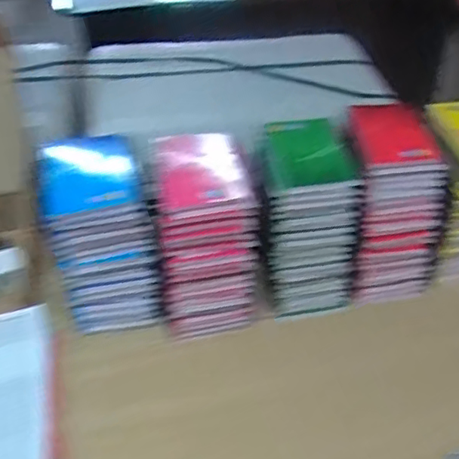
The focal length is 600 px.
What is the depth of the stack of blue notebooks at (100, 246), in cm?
69.3
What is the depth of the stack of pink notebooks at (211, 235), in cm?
73.1
